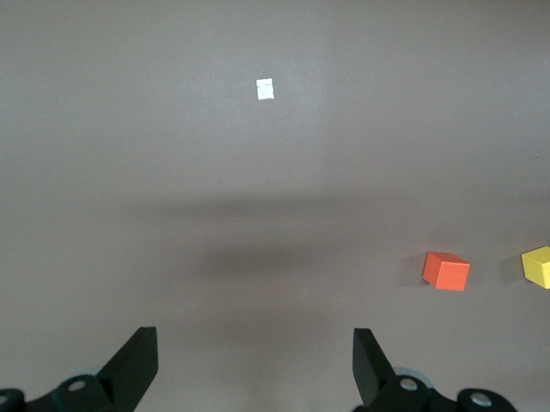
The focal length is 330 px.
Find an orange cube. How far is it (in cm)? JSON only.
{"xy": [446, 270], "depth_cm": 54.0}
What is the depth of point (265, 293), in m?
0.58
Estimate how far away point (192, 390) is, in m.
0.61
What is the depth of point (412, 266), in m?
0.59
